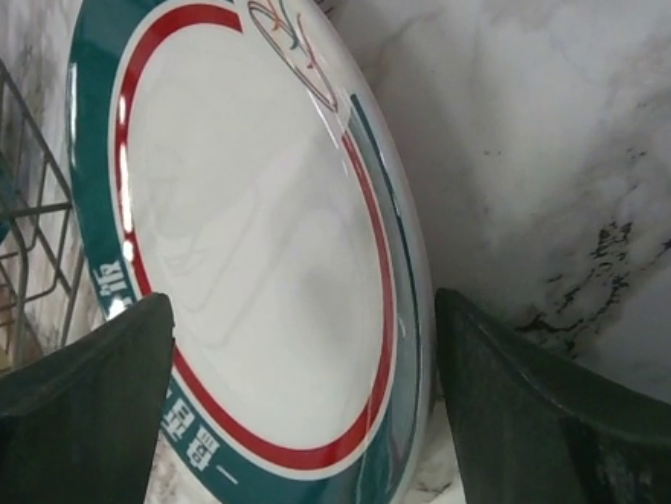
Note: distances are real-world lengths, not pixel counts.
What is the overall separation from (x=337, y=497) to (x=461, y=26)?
136 millimetres

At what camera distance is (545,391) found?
0.276 feet

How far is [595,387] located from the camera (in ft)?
0.28

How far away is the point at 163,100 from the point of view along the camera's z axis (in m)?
0.21

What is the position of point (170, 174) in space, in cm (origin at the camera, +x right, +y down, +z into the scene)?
(-6.5, -3.0, 23.3)

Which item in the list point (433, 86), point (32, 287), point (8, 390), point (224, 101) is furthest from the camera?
point (32, 287)

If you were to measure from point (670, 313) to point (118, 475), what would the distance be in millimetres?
105

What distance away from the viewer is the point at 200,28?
182mm

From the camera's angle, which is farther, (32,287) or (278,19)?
(32,287)

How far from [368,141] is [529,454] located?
0.227 feet

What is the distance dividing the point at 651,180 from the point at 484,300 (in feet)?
0.16

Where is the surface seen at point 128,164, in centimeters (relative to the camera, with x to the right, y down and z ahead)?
(-8.6, -3.6, 24.5)

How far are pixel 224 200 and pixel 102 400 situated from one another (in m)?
0.12

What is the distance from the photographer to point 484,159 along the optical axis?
13.3cm

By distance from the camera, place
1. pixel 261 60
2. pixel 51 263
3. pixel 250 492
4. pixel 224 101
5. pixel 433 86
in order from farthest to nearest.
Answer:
pixel 51 263 > pixel 250 492 > pixel 224 101 > pixel 261 60 > pixel 433 86

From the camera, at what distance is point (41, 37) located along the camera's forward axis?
0.31 metres

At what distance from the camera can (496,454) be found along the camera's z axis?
96 mm

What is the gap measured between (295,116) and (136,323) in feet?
0.25

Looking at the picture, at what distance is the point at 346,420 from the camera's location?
0.18m

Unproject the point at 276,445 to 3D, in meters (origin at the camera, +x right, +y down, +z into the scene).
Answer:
(-0.021, 0.069, 0.216)

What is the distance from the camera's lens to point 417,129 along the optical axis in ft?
0.47

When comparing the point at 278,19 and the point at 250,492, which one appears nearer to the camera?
the point at 278,19

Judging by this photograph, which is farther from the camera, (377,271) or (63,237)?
(63,237)
